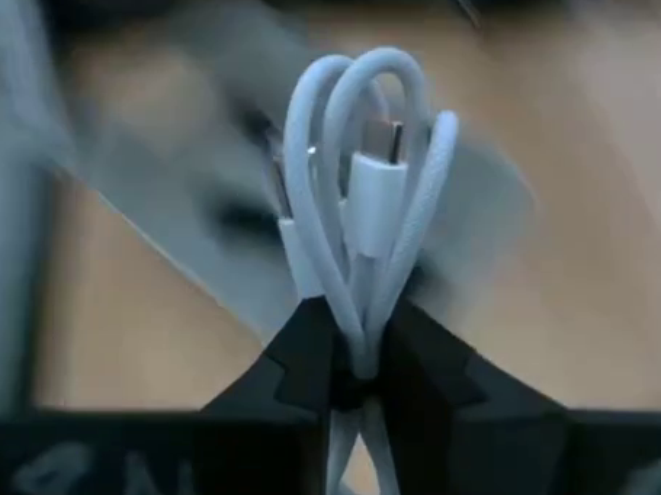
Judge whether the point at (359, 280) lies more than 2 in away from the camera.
yes

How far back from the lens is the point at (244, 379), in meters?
0.069

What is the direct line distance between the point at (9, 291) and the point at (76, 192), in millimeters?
72

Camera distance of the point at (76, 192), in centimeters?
29.4

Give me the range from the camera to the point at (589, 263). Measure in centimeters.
29.2

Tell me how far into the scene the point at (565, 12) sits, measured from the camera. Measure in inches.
15.2

